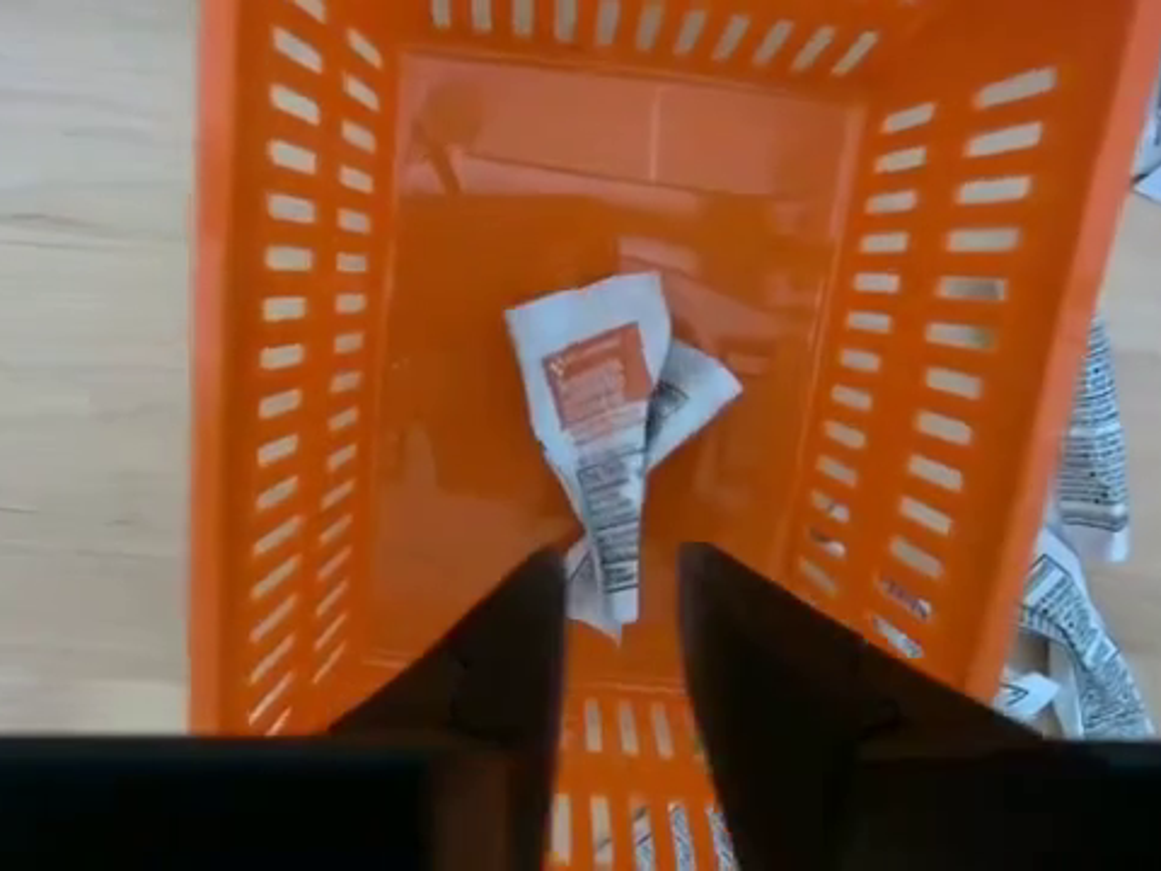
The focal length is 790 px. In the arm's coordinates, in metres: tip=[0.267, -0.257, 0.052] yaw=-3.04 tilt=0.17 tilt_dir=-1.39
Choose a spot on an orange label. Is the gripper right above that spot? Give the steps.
Orange label: pixel (598, 436)
Going straight down, the gripper lands at: (603, 511)
Gap right in the image: about -0.002 m
Gap up in the image: about 0.013 m
Image right, in the arm's axes = (cos(yaw), sin(yaw)) = (cos(-3.04), sin(-3.04)) = (-0.995, -0.101)
Image up, in the arm's axes = (-sin(yaw), cos(yaw)) = (0.101, -0.995)
Move = gap right * image right + gap up * image up = -0.002 * (-0.995, -0.101) + 0.013 * (0.101, -0.995) = (0.003, -0.013) m
Target = tip + move = (0.267, -0.257) + (0.003, -0.013) = (0.270, -0.270) m
Length of the move = sqrt(0.003^2 + (-0.013)^2) = 0.013 m
Lined up (within 0.02 m)? 0.013 < 0.02, so yes
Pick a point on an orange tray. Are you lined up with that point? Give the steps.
Orange tray: pixel (289, 364)
Going straight down, the gripper lands at: (603, 511)
Gap right in the image: about -0.048 m
Gap up in the image: about 0.028 m
Image right, in the arm's axes = (cos(yaw), sin(yaw)) = (cos(-3.04), sin(-3.04)) = (-0.995, -0.101)
Image up, in the arm's axes = (-sin(yaw), cos(yaw)) = (0.101, -0.995)
Move = gap right * image right + gap up * image up = -0.048 * (-0.995, -0.101) + 0.028 * (0.101, -0.995) = (0.051, -0.023) m
Target = tip + move = (0.267, -0.257) + (0.051, -0.023) = (0.318, -0.280) m
Length of the move = sqrt(0.051^2 + (-0.023)^2) = 0.056 m
Lined up (within 0.02 m)? 0.056 >= 0.02, so no
